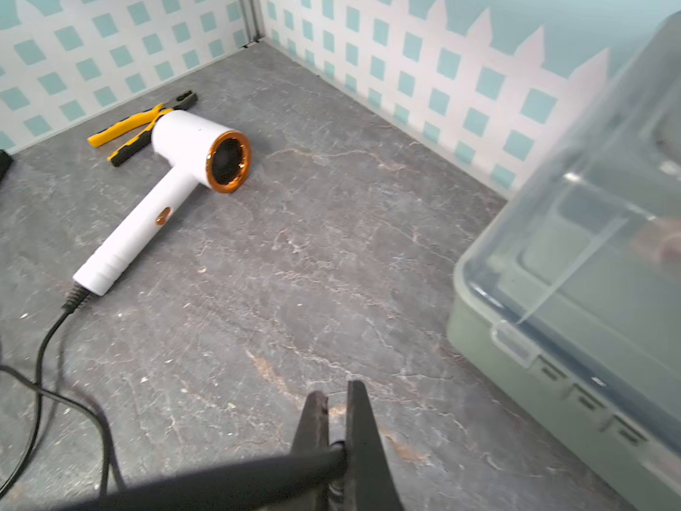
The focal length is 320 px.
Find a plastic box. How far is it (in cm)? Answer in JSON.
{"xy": [627, 307], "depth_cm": 15.1}
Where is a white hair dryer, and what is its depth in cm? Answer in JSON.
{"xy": [207, 150], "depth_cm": 37.5}
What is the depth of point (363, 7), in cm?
47.5
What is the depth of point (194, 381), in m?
0.300
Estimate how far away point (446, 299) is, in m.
0.331
